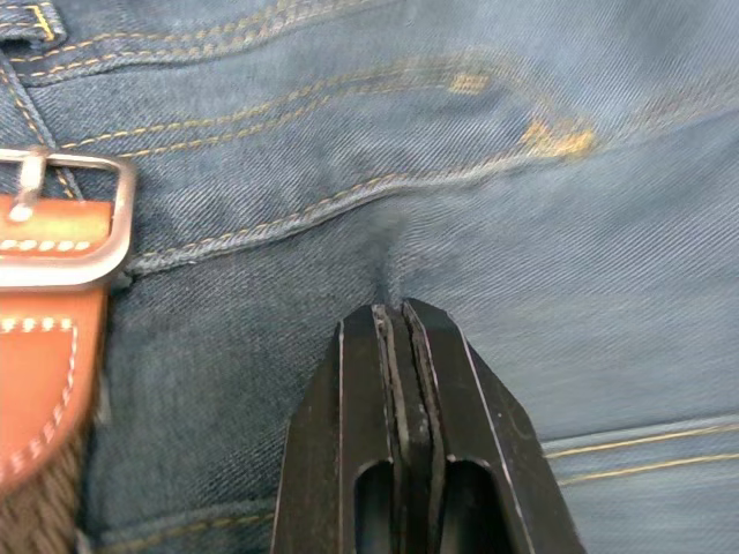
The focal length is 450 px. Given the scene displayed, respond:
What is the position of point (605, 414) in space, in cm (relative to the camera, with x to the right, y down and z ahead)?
(5.3, 3.2, 10.1)

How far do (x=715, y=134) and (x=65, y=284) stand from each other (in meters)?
0.153

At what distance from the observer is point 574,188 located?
11.3 cm

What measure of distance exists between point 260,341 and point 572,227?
0.079 meters

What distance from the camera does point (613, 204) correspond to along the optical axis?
11.2 cm

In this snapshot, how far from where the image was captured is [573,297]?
0.350 ft

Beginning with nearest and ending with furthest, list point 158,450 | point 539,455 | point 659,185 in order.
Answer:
point 539,455, point 158,450, point 659,185

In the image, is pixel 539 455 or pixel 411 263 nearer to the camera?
pixel 539 455

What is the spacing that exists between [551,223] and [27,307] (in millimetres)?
113

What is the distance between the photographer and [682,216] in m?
0.110

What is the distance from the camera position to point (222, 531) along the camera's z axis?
80 mm

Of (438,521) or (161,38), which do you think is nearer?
(438,521)

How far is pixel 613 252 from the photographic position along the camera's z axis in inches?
4.32

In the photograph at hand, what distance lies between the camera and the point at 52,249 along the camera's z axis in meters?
0.085

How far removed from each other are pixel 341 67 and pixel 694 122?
0.304 ft

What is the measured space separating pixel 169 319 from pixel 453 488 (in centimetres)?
6.6

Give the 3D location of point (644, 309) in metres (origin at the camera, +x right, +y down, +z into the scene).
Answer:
(0.066, 0.009, 0.107)

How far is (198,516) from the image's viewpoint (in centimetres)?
8.1

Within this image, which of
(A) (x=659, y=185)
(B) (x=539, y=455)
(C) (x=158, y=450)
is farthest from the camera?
(A) (x=659, y=185)

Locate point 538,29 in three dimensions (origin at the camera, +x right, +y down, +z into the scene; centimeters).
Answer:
(4.6, -6.6, 12.1)

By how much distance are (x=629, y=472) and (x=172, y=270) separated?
10.9 cm

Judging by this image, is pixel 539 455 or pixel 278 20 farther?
pixel 278 20

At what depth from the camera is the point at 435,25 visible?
12.0cm
